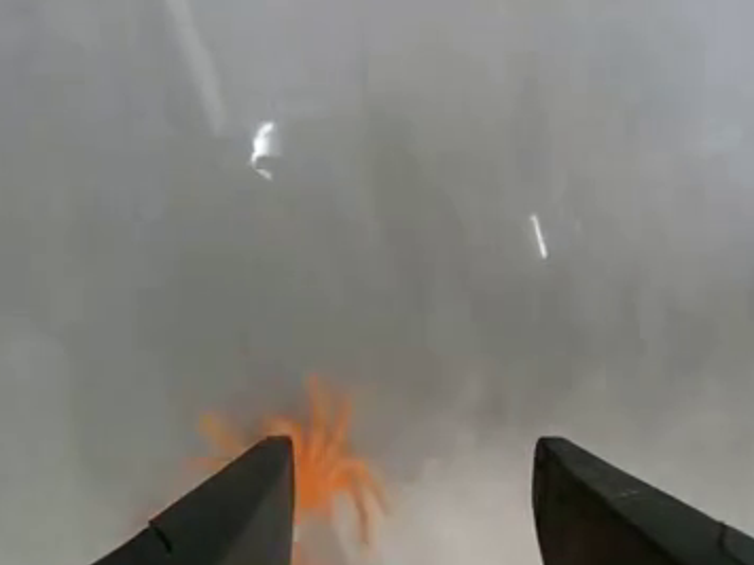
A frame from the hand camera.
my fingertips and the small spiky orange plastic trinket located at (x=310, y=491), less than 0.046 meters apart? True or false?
True
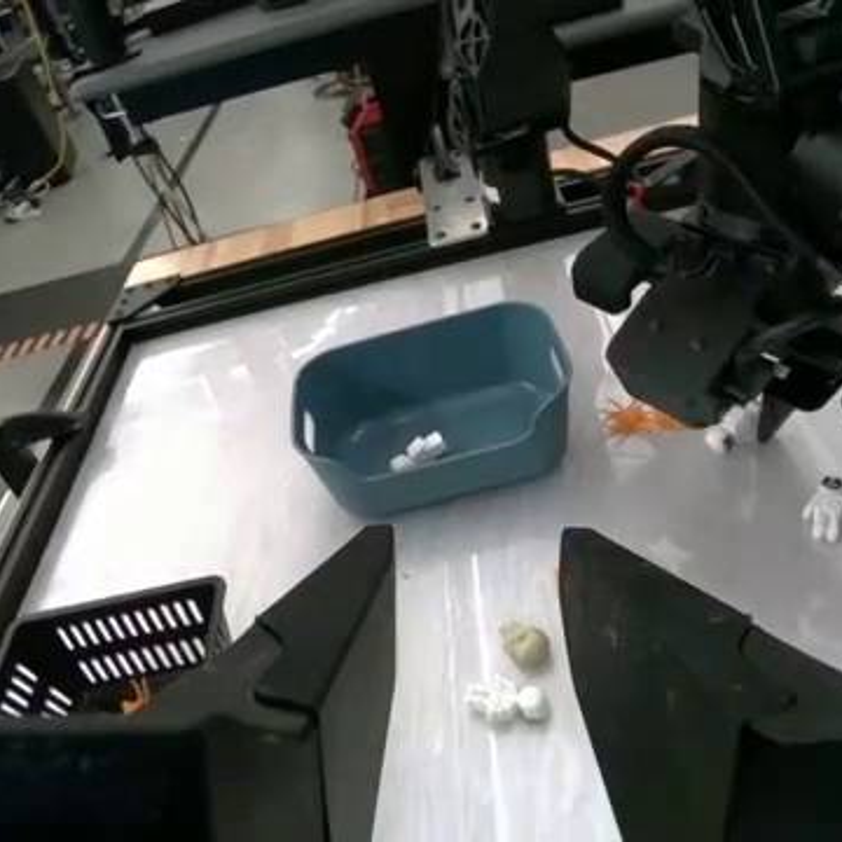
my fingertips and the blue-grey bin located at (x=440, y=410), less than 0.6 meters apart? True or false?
True
